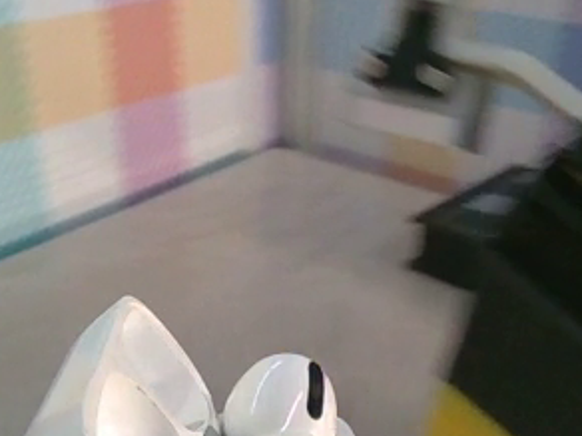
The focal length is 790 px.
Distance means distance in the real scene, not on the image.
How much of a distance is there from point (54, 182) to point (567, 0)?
0.489 meters

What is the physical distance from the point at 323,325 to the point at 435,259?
0.119 meters

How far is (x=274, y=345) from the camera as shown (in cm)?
52.4

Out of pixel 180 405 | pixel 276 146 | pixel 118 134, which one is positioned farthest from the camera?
pixel 276 146

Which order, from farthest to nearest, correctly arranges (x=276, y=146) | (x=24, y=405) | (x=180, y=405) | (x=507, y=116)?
(x=276, y=146) > (x=507, y=116) > (x=24, y=405) > (x=180, y=405)

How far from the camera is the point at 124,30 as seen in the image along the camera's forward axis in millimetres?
728

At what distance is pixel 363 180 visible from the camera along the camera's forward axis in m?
0.809

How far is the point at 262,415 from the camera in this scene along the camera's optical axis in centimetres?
9.4

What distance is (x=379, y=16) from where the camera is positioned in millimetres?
853

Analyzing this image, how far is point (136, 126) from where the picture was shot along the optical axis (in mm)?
768

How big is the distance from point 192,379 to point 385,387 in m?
0.394

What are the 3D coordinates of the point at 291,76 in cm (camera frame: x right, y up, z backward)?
(0.2, 15.8, -91.5)

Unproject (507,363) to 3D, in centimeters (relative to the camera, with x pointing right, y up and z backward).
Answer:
(5.5, -3.7, -19.5)

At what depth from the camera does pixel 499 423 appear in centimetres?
20.0

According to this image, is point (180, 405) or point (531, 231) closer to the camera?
point (180, 405)

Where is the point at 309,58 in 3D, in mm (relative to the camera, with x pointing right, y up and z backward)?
(22, 176, -907)

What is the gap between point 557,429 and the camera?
0.193 m

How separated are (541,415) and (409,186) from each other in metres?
0.608

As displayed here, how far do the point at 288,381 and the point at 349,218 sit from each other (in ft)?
2.056

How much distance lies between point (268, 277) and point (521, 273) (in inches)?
16.78

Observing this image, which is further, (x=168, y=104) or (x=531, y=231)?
(x=168, y=104)

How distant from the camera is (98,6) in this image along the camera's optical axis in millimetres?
699
